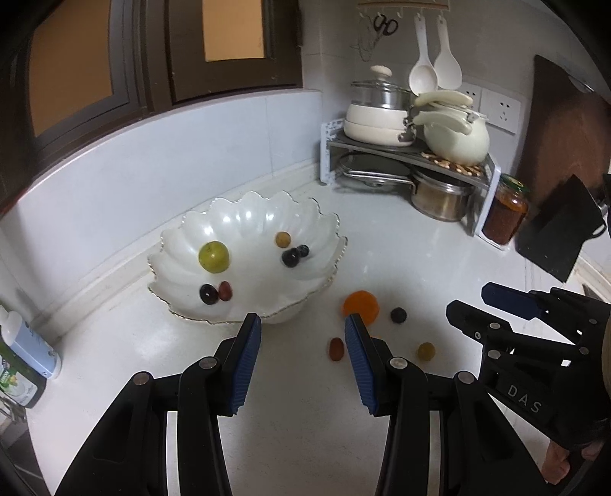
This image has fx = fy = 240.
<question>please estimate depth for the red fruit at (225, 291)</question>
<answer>30.7 cm</answer>
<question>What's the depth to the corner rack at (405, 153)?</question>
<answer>42.9 cm</answer>
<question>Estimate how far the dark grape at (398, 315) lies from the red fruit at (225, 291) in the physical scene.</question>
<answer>23.2 cm</answer>
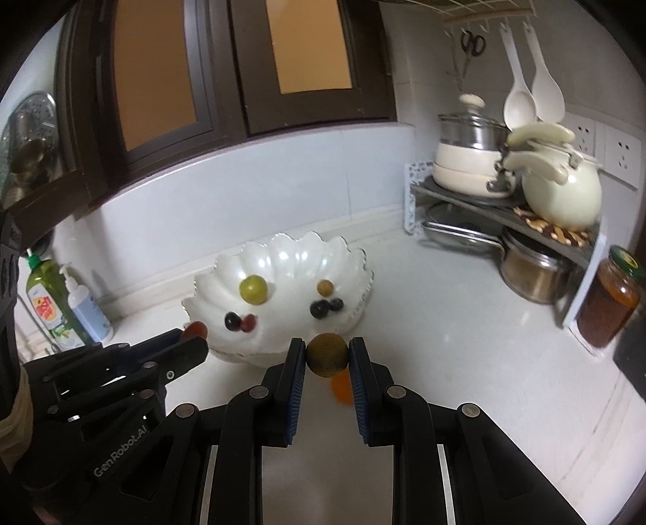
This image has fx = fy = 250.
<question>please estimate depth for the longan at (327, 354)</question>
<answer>11.2 cm</answer>
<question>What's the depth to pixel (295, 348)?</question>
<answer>10.9 cm</answer>
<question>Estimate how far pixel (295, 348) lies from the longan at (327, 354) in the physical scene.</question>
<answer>1.5 cm</answer>
